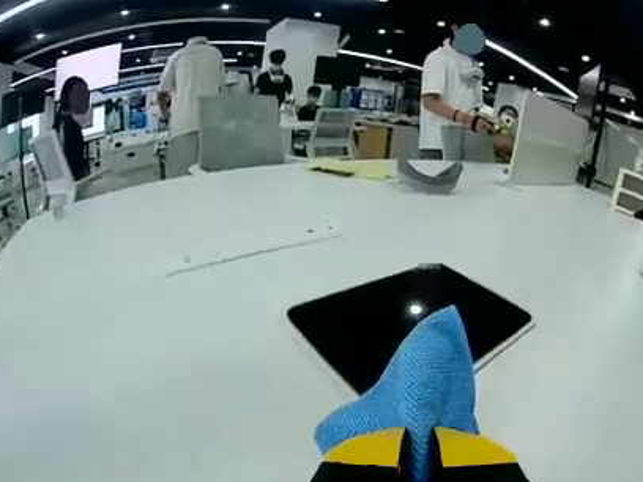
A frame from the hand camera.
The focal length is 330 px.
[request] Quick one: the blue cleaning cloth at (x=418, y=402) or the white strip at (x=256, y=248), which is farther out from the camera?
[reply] white strip
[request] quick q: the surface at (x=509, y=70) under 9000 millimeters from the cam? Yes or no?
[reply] Yes
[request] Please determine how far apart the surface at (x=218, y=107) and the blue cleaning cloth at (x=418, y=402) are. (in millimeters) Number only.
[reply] 1666
